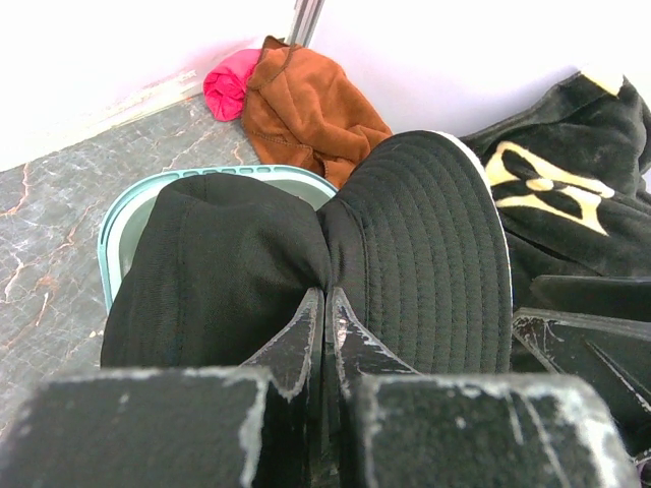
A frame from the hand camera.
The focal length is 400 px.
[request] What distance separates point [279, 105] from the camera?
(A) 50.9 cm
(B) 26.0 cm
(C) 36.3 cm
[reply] (A) 50.9 cm
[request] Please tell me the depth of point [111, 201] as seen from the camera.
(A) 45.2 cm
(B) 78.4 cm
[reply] (A) 45.2 cm
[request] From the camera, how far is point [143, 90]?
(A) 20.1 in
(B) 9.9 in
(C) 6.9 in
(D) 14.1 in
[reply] (A) 20.1 in
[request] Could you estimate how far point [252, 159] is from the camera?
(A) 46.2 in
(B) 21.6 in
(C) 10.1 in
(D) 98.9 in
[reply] (B) 21.6 in
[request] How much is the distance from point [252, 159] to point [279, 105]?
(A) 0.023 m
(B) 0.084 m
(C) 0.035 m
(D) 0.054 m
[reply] (B) 0.084 m
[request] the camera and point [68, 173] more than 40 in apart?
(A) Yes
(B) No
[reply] (B) No
